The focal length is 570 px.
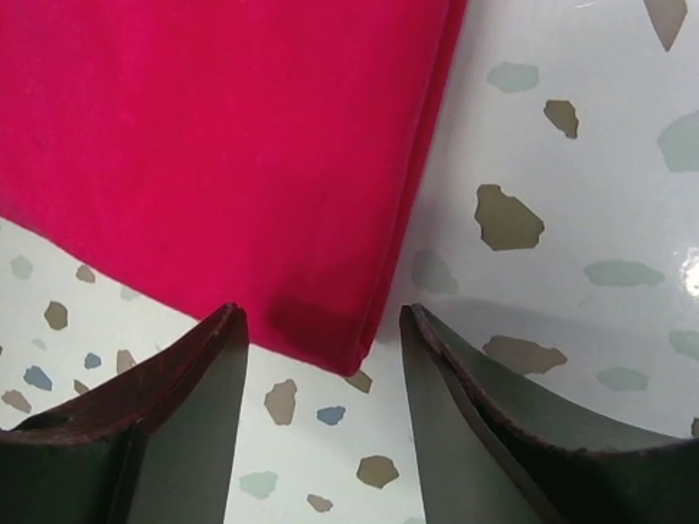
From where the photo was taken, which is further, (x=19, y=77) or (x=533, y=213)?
(x=19, y=77)

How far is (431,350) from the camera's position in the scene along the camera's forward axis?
4.34 inches

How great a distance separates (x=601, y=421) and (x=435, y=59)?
89 mm

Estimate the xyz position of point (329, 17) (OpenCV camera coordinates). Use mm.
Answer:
(-5, -58, 134)

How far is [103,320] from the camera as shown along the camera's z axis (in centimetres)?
22.1

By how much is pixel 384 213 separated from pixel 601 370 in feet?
0.23

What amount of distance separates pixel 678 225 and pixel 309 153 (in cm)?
8.9

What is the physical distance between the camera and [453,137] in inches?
5.68

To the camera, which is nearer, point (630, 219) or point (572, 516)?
point (572, 516)

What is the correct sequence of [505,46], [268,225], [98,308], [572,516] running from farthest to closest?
[98,308] > [268,225] > [505,46] > [572,516]

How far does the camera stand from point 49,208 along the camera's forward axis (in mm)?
192

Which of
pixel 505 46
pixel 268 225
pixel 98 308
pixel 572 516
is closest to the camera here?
pixel 572 516

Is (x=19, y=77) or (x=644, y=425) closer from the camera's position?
(x=644, y=425)

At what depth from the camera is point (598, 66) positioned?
0.414ft

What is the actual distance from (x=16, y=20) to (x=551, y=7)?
0.16m

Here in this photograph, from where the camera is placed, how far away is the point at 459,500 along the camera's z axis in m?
0.09

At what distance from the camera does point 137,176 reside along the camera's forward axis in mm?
173

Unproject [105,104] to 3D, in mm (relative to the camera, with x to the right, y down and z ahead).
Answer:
(-74, -48, 169)

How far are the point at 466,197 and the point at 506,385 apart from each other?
6.7 centimetres

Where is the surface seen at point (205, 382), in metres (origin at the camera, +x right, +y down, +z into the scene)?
(-0.025, 0.021, 0.099)

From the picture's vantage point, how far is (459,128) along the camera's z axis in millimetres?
143

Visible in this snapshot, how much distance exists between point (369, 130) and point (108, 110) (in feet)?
0.28

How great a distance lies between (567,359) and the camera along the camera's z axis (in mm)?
152
